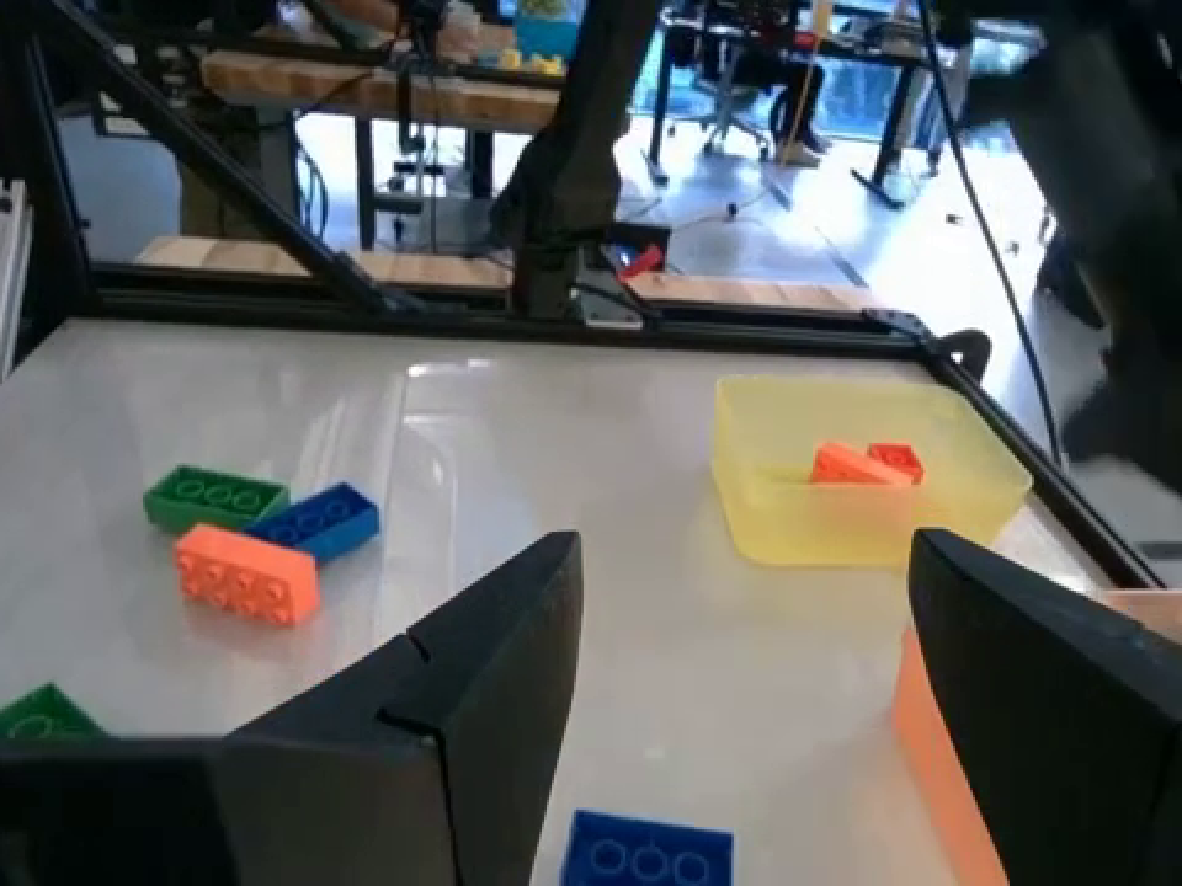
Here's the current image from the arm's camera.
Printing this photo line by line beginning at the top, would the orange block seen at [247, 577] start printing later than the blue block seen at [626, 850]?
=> no
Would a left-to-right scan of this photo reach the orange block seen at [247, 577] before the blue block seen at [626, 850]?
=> yes
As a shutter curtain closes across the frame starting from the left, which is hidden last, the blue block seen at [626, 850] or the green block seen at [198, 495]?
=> the blue block
